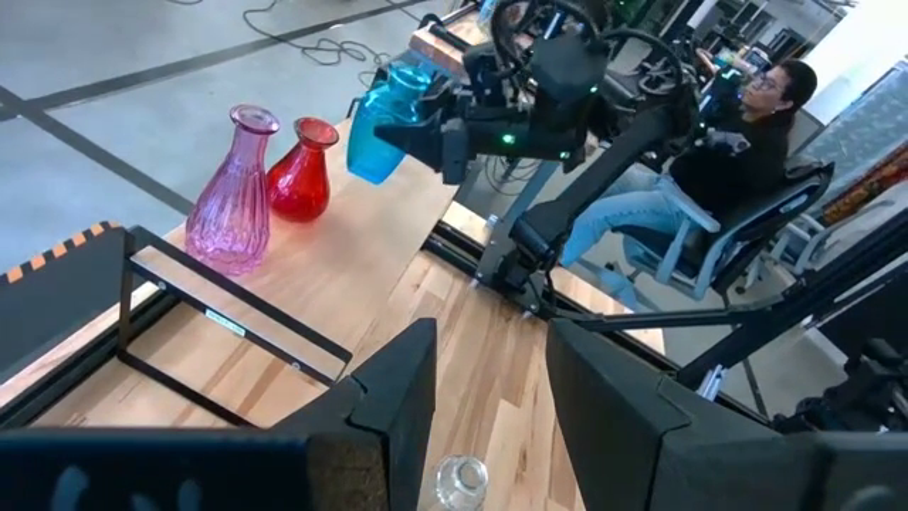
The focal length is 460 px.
If the pink vase near (229, 233) is to end up where the blue vase near (386, 107) is now, must it go right or left in the camera view? right
If the left and right halves of the photo were swapped, would the red vase near (298, 175) end up in the right half? yes
Splitting the picture with one vertical line so the blue vase near (386, 107) and the pink vase near (229, 233) land on different sides, which side gets the blue vase near (386, 107): right or left? right
From the camera's view, does the red vase near (298, 175) add to the count of things on the gripper's left side? yes
